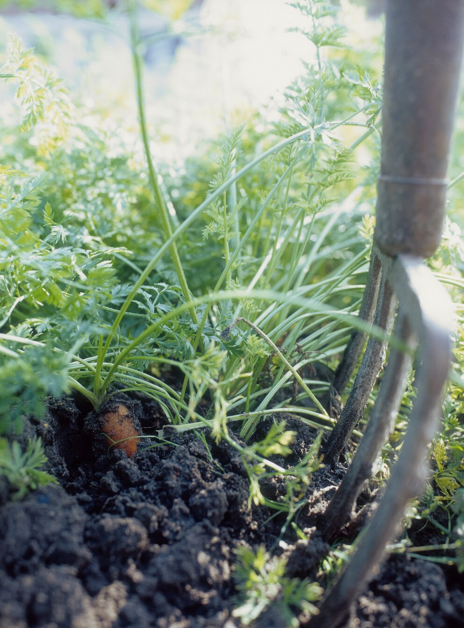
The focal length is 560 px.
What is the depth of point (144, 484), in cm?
42.2
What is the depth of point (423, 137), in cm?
35.8
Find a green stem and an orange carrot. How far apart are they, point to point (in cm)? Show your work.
Green stem: at (200, 210), depth ~ 40.3 cm
Orange carrot: at (120, 429), depth ~ 46.7 cm
Offset across the image ~ 18.3 cm
Depth offset = 46.7 - 40.3 = 6.4 cm
Total distance = sqrt(offset across the image**2 + depth offset**2) = sqrt(18.3**2 + 6.4**2) = 19.4 cm
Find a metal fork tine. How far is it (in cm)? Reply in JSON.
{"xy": [372, 432], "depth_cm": 38.4}
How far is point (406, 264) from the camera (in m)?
0.369
